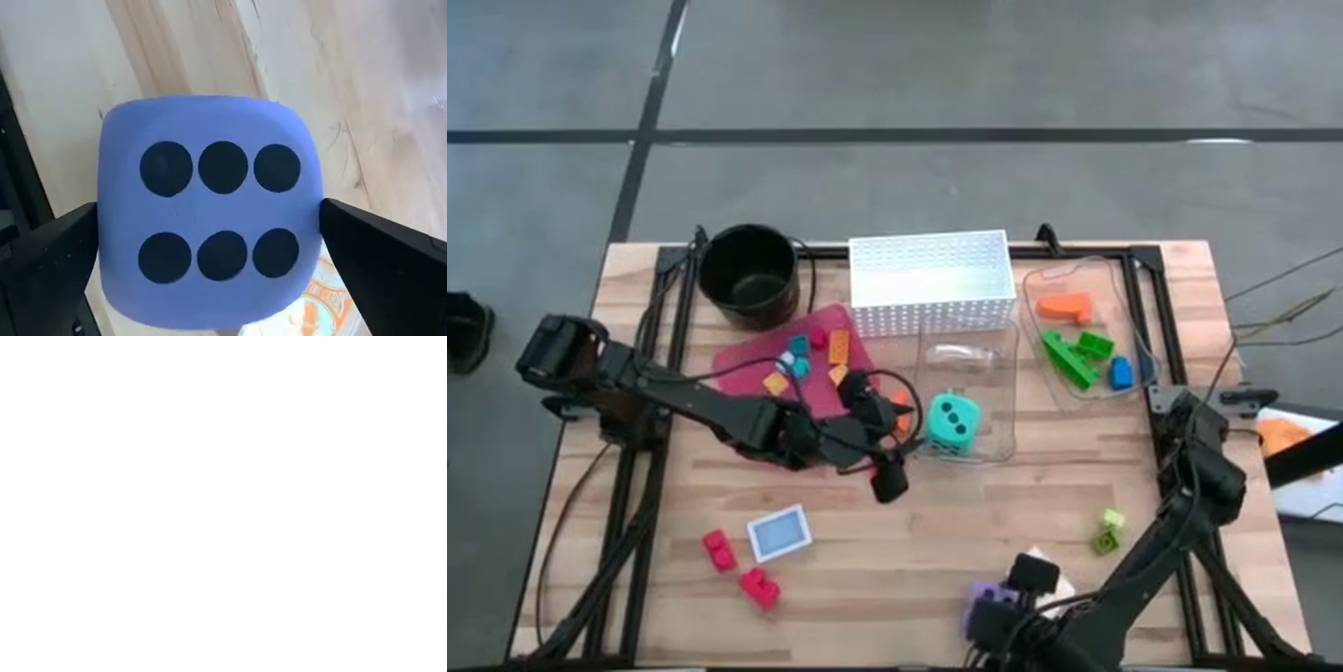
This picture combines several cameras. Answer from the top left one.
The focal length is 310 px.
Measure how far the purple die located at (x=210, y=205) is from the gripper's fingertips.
0.5 inches
